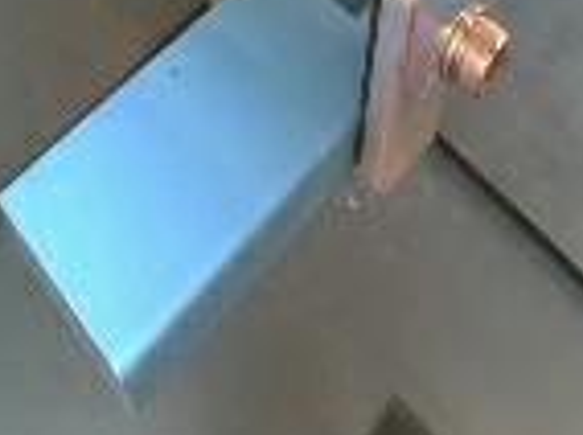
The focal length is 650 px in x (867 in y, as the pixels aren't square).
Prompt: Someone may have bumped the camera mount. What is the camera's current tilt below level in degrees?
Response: Around 61 deg

